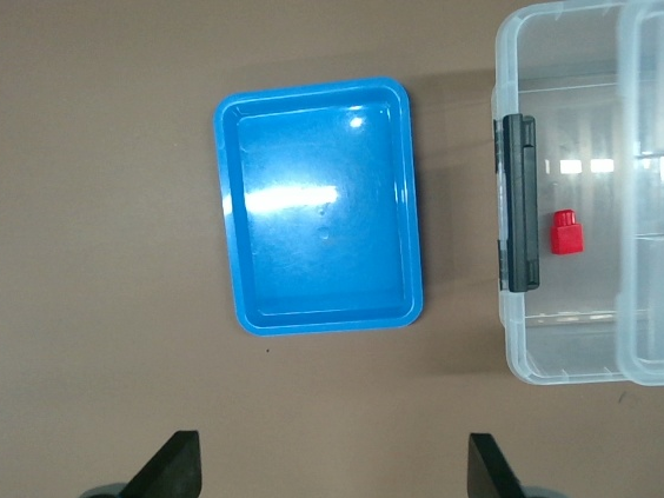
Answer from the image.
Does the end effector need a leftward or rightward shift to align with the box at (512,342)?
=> Right for the box at (512,342).
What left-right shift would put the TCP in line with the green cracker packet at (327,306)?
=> I'd need a view that shows the green cracker packet, and this one doesn't.
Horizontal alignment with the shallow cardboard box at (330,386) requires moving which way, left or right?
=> This photo doesn't show any shallow cardboard box.
